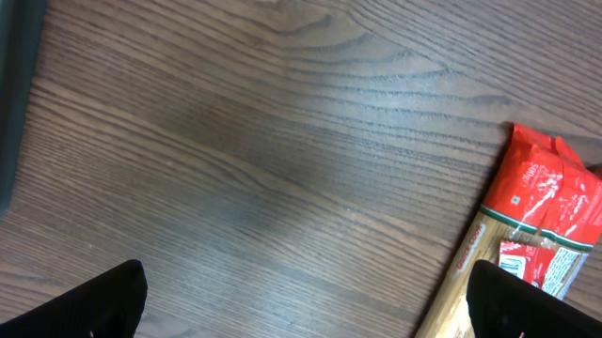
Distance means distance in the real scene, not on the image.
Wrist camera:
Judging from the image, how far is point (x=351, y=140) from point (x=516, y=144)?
It's about 12.0 centimeters.
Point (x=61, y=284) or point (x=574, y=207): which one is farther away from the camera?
Point (x=61, y=284), by depth.
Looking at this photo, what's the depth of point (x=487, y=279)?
The depth is 8.1 centimeters.
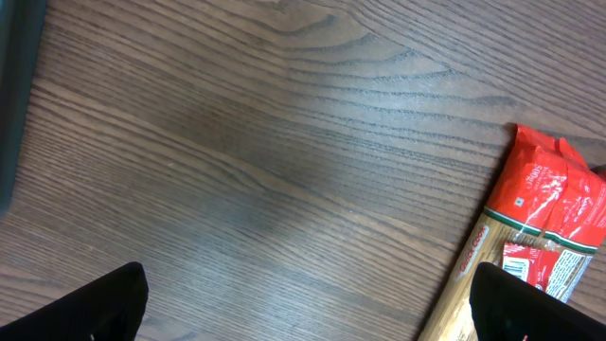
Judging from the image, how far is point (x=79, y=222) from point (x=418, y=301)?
It's about 29.1 centimeters.
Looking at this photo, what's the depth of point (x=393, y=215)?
The depth is 24.7 centimeters.
